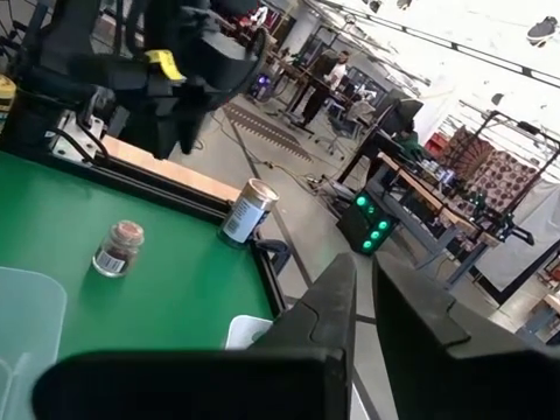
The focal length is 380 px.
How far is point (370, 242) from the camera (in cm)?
375.8
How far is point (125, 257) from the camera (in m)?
0.434
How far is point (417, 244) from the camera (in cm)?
390.1
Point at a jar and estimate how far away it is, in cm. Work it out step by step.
Position in the image: (119, 247)
Opposite edges: (104, 274), (134, 222)
Span in the image = √((134 − 104)² + (274 − 222)²) = 60 px
Real span ≈ 6.9 cm
Distance = focal length × real span / span in the image = 380 × 6.9 / 60 = 43.7 cm
